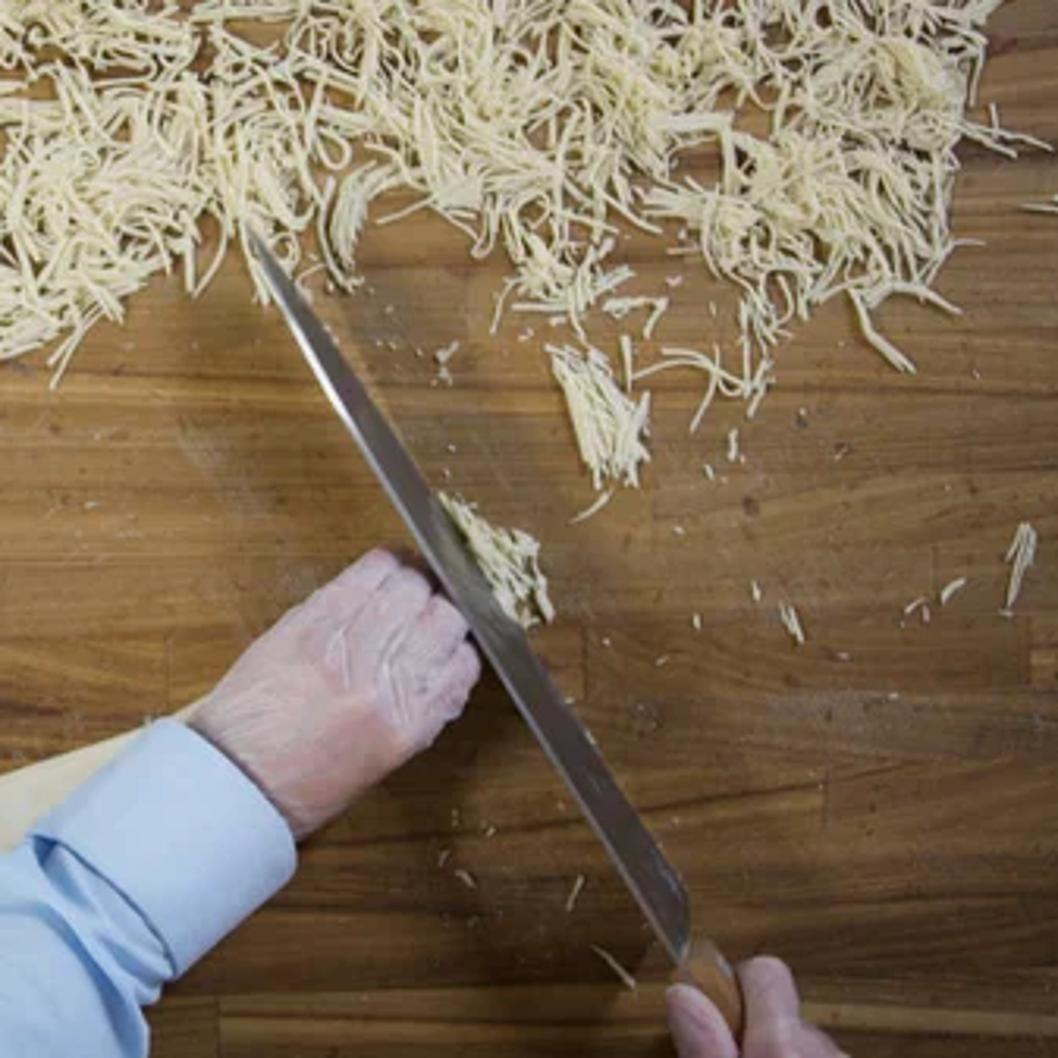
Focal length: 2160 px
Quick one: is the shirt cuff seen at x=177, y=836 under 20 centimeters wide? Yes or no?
yes
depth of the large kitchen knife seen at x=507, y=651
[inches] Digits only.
42
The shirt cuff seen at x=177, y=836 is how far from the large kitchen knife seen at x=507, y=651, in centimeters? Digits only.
19
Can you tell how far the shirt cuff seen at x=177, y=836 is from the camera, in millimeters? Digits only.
996
